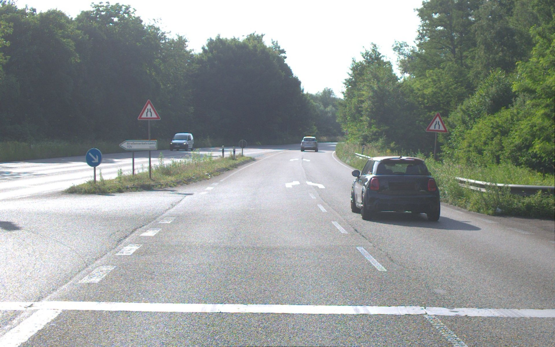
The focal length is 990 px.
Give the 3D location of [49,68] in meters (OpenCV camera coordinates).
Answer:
(-17.79, -7.96, 77.92)

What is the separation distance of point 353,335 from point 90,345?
86.4 inches

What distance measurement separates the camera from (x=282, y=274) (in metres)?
12.2

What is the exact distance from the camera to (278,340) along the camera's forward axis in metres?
8.05

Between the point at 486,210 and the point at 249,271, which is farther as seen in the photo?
the point at 486,210

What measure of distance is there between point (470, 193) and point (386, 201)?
7998mm

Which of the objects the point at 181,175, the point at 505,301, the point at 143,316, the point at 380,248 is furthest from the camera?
the point at 181,175

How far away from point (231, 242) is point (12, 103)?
2485 inches

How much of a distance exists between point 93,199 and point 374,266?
15.1 m

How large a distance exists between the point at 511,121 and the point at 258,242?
43.4m

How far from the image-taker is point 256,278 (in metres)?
12.0

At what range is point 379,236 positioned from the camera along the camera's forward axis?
18.2 metres

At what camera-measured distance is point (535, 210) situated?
24.2 m

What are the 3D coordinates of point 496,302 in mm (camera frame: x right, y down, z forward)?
(2285, 1363, 10235)

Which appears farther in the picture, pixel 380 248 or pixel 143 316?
pixel 380 248

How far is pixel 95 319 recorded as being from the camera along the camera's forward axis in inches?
350

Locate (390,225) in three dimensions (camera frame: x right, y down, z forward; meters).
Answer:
(2.39, 1.15, 20.56)

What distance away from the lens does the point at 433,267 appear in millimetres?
13493

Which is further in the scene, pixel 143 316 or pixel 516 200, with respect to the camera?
pixel 516 200

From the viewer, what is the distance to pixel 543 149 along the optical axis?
137ft

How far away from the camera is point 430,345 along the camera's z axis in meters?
7.90

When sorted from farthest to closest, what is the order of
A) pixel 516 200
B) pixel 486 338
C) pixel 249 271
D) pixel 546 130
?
pixel 546 130, pixel 516 200, pixel 249 271, pixel 486 338

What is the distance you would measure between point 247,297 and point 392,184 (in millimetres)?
11198
